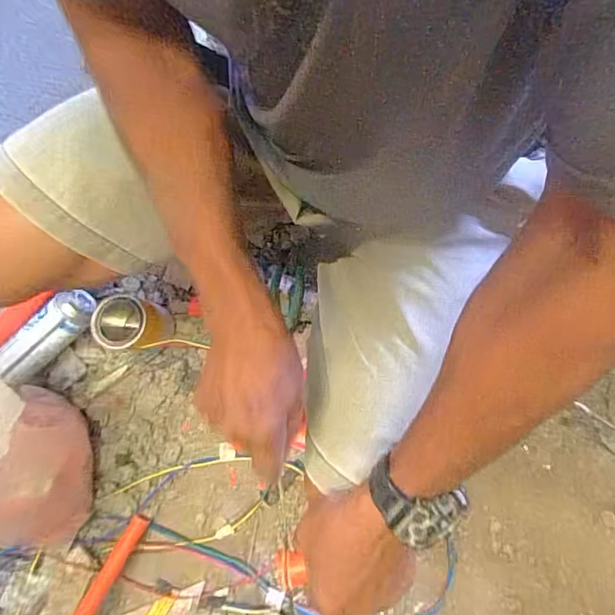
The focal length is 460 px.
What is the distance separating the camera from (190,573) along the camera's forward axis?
0.764 meters

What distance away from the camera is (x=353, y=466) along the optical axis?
1.310 feet

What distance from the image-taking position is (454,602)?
0.676m

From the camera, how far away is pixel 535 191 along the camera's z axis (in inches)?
15.91

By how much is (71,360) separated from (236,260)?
575mm

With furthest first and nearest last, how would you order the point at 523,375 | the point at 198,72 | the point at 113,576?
the point at 113,576 > the point at 198,72 > the point at 523,375

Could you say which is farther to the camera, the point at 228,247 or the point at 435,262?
the point at 435,262

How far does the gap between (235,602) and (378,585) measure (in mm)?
477

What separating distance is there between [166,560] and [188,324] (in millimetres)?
370

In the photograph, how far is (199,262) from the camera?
1.248ft

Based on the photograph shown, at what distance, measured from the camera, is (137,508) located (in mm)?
802

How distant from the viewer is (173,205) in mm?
382

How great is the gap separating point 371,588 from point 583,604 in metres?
0.460

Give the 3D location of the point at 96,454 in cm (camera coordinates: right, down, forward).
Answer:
(-33.7, 23.7, 81.7)

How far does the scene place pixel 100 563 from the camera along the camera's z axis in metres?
0.804

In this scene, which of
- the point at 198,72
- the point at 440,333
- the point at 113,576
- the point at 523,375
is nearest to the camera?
the point at 523,375

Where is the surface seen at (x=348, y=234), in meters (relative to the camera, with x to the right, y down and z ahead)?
(0.046, -0.078, 0.476)

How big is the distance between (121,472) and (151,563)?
14.9 centimetres

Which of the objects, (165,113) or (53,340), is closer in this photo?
(165,113)

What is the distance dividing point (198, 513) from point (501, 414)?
0.648 metres

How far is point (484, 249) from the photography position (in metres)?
0.423

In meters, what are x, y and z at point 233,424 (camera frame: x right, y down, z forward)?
(-0.054, 0.088, 0.366)

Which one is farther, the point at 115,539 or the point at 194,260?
the point at 115,539
